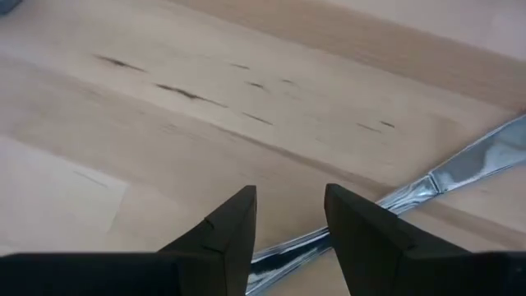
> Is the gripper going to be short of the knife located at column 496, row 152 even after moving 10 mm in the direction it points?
yes
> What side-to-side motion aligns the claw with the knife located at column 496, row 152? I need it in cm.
11 cm to the right
